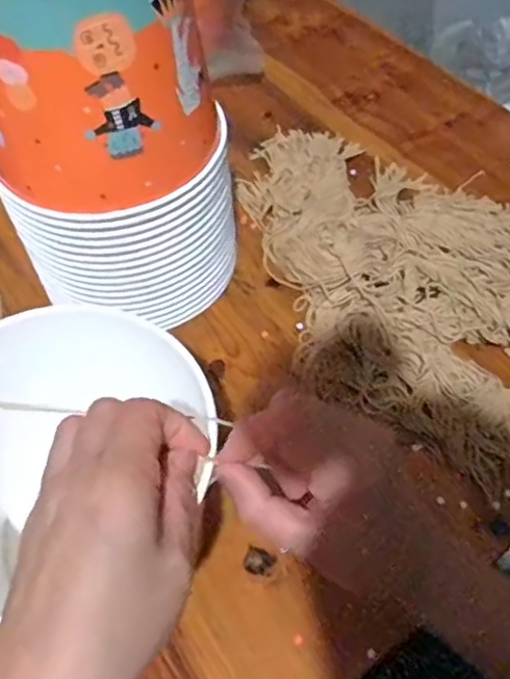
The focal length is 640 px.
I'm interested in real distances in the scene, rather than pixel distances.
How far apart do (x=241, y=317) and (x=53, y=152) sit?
0.679 ft

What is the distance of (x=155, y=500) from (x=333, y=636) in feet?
0.662

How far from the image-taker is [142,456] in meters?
0.260

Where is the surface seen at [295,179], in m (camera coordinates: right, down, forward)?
(0.037, -0.148, 0.578)

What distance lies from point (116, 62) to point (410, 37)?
1.155m

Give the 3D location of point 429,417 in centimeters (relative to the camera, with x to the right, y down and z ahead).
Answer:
(12.3, 5.5, 44.8)

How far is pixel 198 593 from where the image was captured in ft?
1.322

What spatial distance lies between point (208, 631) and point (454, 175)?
1.482ft

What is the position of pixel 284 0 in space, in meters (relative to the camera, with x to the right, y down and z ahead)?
(0.037, -0.427, 0.777)

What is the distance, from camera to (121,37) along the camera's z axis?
32.6cm

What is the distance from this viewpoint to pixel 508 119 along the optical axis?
63.1 cm

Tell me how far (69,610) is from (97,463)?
0.053 m

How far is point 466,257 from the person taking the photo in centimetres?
52.0

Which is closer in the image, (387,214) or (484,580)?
(484,580)

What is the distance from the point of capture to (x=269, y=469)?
0.301 metres

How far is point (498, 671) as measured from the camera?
385mm

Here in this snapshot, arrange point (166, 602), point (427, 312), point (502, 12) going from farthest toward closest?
point (502, 12), point (427, 312), point (166, 602)

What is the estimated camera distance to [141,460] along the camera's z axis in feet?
0.850

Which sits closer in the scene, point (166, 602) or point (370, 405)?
point (166, 602)

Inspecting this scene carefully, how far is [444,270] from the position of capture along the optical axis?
512 millimetres

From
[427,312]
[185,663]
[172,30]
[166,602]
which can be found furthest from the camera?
[427,312]

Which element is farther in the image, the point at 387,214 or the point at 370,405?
the point at 387,214

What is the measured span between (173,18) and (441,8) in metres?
1.092
